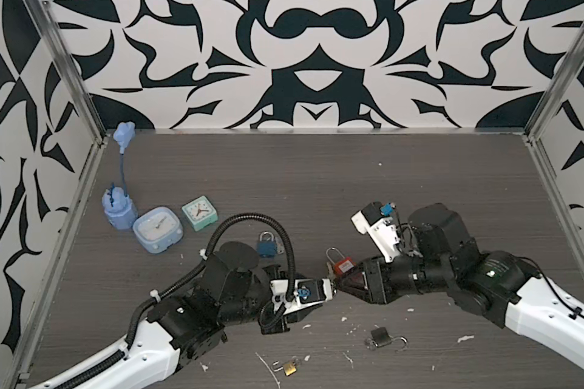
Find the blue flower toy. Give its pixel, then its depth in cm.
(120, 212), 99.9 cm
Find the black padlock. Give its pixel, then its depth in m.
(380, 337), 0.885 m
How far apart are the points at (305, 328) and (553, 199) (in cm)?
72.2
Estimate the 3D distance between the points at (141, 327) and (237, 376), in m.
0.35
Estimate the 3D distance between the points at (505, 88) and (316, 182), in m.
0.55
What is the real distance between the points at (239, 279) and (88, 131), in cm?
84.5
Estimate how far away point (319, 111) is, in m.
1.24
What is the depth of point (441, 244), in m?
0.60
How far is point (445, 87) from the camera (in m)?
1.20
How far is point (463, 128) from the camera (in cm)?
129.3
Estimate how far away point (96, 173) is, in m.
1.19
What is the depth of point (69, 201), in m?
1.15
